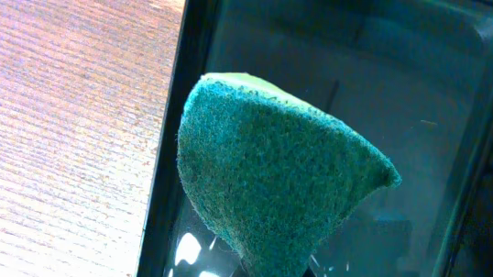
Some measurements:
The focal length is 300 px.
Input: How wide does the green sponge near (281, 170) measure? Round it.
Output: The green sponge near (281, 170): about 0.05m.
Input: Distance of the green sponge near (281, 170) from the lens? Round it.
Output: Roughly 0.07m from the viewpoint.
